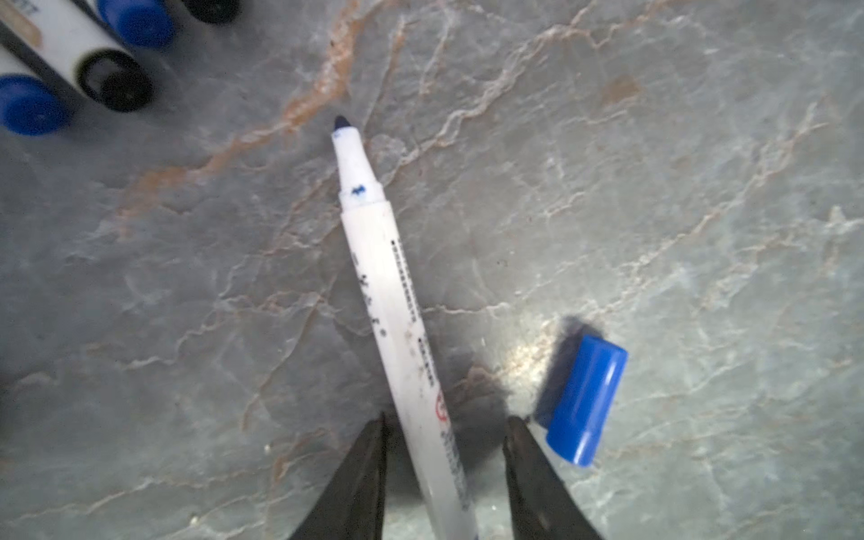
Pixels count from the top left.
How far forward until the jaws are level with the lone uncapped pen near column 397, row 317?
0.5 centimeters.
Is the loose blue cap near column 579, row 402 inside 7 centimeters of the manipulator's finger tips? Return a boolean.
True
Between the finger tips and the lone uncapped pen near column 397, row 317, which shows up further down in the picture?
The finger tips.
